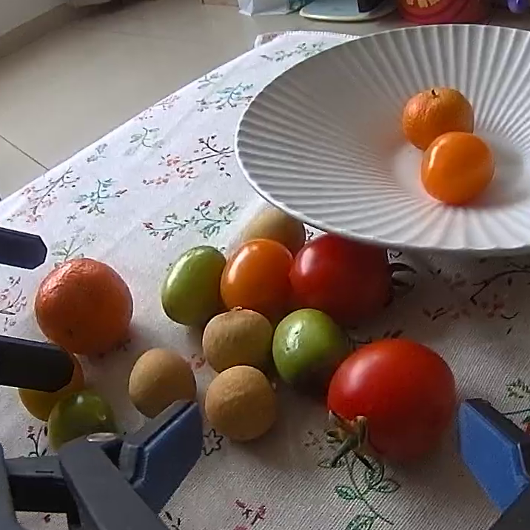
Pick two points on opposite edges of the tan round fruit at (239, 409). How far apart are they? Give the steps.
Actual span ≈ 2.5 cm
Edges: (239, 366), (239, 440)
Span in the image = 440 − 366 = 74 px
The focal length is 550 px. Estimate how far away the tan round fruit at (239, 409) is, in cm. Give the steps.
Depth = focal length × actual span ÷ span in the image = 550 × 2.5 ÷ 74 = 18.6 cm
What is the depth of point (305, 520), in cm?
16.2
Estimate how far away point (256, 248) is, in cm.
22.0
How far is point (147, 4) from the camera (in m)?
1.834
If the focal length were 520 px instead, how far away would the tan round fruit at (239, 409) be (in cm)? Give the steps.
Depth = focal length × actual span ÷ span in the image = 520 × 2.5 ÷ 74 = 17.6 cm
